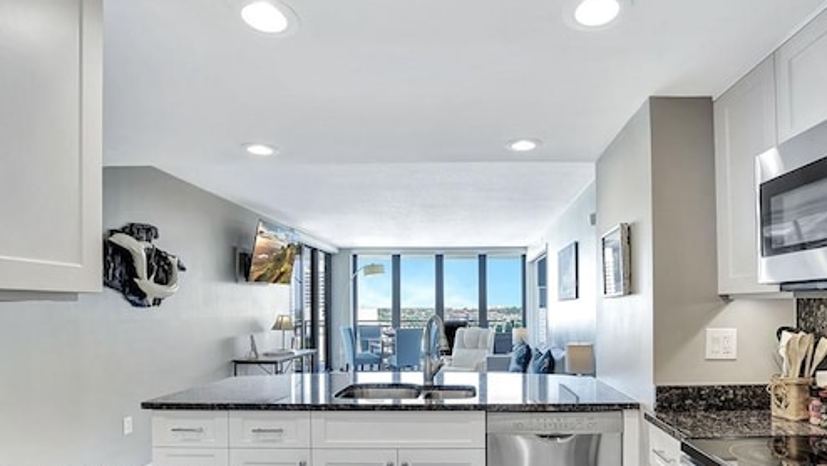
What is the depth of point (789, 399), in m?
1.956
